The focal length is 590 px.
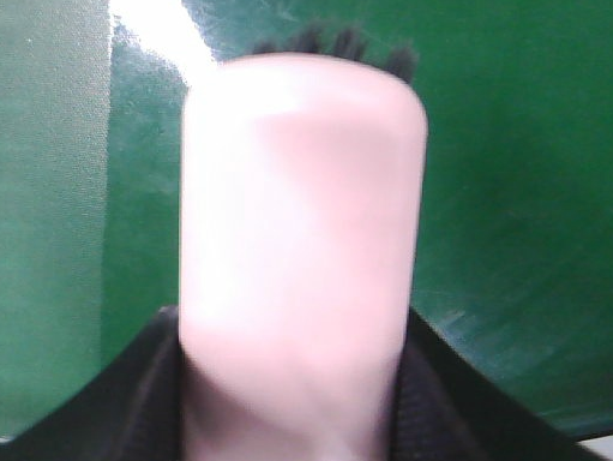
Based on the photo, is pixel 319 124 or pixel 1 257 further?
pixel 1 257

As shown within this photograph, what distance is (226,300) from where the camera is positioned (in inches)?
3.77

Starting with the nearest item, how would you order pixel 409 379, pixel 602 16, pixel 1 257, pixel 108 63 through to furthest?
pixel 409 379 → pixel 602 16 → pixel 108 63 → pixel 1 257

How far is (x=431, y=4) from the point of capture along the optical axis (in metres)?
0.243

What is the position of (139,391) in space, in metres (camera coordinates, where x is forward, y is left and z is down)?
(0.084, 0.023, 0.023)

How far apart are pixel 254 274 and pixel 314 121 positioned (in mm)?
26

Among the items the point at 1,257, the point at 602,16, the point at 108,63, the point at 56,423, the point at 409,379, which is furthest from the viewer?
the point at 1,257

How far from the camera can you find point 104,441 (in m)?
0.074

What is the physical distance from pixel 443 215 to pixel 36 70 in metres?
0.196

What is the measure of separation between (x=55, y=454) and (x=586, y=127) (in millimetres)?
237

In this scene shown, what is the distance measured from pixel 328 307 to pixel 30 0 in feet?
0.786

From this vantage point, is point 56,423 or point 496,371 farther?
point 496,371

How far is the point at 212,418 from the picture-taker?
7.8 centimetres

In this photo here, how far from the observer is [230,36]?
0.836 feet

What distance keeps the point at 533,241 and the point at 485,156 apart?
4.3 centimetres

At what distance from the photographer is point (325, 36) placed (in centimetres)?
25.1

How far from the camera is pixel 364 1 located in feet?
0.806

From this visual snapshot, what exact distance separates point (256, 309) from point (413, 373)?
2.8 centimetres

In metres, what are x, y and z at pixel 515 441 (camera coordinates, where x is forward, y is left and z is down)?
(0.075, -0.025, 0.026)

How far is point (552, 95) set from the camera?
0.246m

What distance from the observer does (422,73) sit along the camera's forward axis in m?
0.250

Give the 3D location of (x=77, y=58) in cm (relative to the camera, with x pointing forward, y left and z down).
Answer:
(26.4, 10.4, -7.8)
